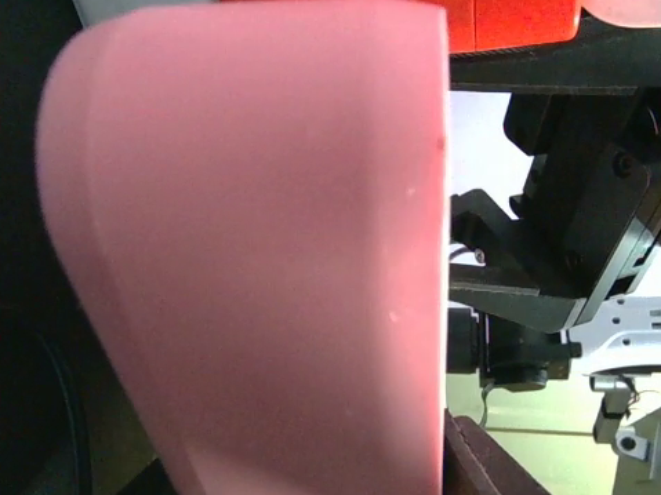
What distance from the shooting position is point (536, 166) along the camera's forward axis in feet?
0.685

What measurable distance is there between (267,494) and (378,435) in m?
0.018

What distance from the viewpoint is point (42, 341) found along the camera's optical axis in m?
0.092

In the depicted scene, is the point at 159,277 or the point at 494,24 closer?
the point at 159,277

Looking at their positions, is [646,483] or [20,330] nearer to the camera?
[20,330]

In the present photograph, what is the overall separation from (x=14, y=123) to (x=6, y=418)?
0.047m

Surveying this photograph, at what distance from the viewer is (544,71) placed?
0.132 metres

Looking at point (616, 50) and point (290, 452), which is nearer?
point (290, 452)

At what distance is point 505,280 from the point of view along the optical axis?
190 mm

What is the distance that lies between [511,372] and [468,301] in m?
0.299

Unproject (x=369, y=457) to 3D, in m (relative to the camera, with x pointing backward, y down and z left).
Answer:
(-0.063, 0.025, -0.005)

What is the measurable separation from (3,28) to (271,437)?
76 mm

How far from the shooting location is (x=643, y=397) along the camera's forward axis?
935mm

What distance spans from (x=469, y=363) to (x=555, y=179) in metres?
0.315

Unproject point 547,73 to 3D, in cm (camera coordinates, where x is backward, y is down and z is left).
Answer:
(-13.2, -4.2, -5.3)

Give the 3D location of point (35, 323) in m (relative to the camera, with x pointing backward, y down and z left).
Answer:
(-0.091, 0.013, 0.050)

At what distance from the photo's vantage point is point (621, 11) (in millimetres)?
98

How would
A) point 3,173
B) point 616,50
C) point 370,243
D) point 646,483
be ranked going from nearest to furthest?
point 370,243 → point 3,173 → point 616,50 → point 646,483

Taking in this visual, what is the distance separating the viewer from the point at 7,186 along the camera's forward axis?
0.282 ft

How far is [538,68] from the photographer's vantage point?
0.132m

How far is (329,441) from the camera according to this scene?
0.062 m

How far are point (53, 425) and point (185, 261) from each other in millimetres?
64

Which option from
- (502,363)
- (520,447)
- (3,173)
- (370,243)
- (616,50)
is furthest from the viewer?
(520,447)
